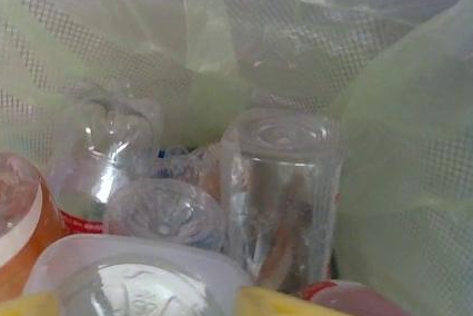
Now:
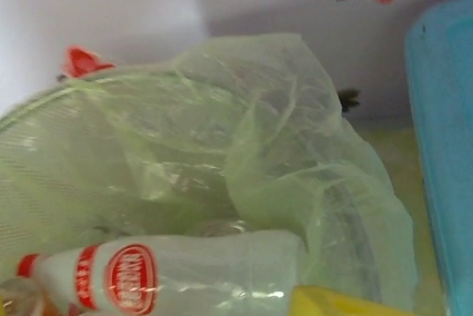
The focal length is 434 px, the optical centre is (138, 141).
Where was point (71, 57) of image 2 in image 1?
out of view
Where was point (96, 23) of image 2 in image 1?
out of view
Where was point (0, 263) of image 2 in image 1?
out of view
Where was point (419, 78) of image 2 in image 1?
out of view
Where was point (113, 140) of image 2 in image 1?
out of view
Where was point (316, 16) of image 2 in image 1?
out of view
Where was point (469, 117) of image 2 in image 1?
out of view
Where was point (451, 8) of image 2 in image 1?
out of view
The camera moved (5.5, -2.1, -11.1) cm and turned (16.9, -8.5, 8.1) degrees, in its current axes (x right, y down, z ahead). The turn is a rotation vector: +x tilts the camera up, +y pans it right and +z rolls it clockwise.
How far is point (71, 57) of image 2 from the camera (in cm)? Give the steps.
Same point in image 1: out of view, so can't triangulate
Depth by eye ≈ 50.3 cm
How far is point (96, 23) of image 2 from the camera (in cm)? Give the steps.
Same point in image 1: out of view, so can't triangulate
Depth by eye ≈ 45.5 cm
